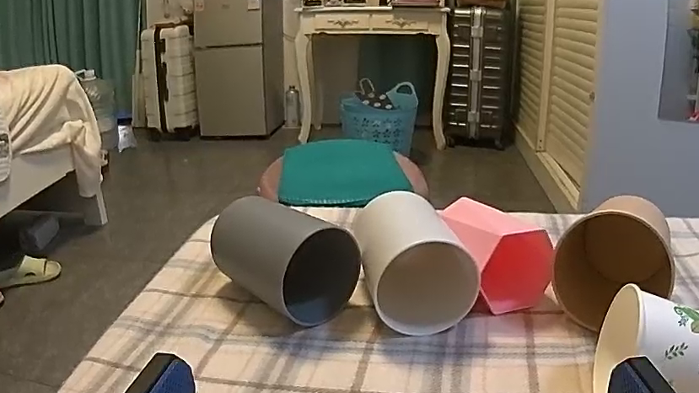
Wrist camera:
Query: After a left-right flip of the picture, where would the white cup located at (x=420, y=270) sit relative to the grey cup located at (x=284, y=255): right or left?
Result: left
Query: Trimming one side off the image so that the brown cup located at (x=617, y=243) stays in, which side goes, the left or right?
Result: left
